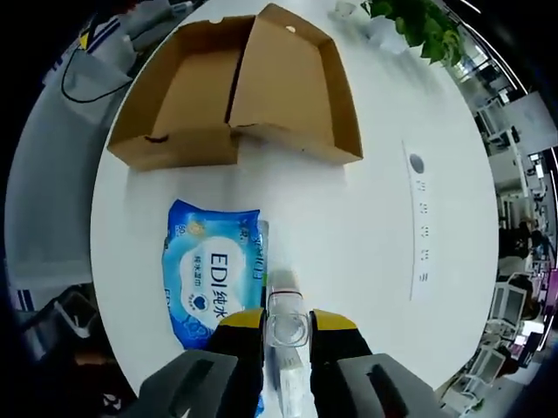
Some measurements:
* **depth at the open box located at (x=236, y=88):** 141 millimetres.
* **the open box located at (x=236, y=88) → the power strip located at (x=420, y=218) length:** 338 millimetres.
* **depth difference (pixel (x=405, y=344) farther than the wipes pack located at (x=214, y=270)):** 72 millimetres.
